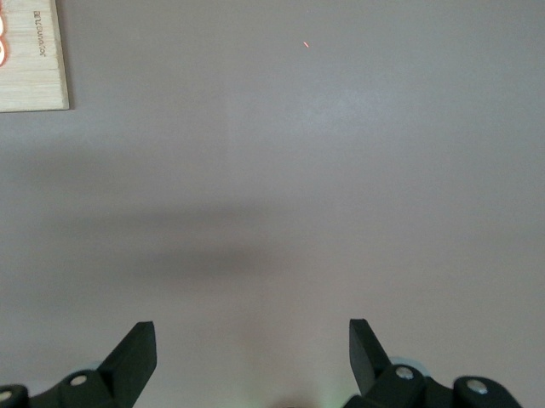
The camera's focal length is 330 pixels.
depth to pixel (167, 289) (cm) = 62.3
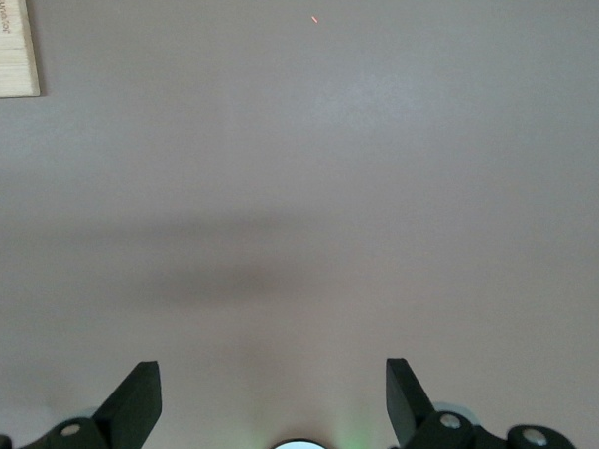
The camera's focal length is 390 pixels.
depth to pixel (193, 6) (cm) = 54.8
